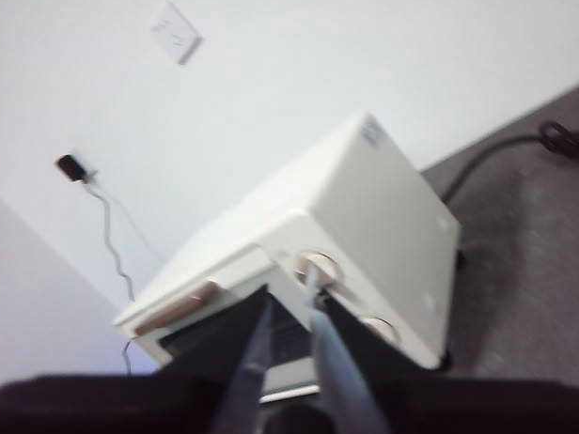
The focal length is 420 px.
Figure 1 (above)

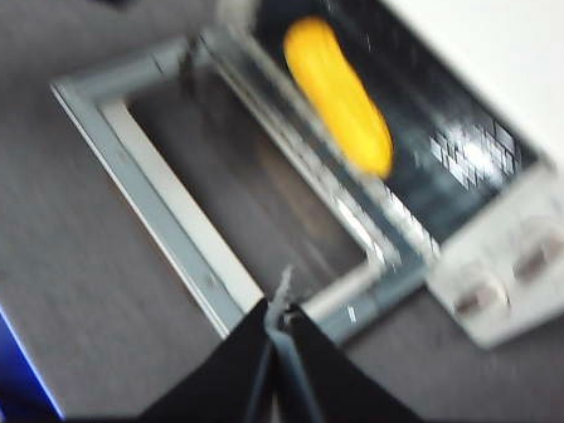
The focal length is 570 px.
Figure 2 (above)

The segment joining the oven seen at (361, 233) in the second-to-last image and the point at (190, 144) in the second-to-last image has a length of 0.682 m.
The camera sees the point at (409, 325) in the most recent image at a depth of 0.459 m.
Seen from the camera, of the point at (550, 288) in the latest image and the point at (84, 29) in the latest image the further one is the point at (84, 29) in the latest image.
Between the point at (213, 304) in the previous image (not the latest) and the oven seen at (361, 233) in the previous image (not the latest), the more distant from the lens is the point at (213, 304) in the previous image (not the latest).
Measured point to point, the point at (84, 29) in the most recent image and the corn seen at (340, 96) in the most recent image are 0.272 m apart.
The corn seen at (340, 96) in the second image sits 0.413 m from the camera.
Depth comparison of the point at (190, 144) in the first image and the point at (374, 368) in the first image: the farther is the point at (190, 144) in the first image.
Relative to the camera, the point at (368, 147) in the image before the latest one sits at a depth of 0.427 m.
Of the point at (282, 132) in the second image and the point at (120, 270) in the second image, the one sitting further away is the point at (282, 132) in the second image.
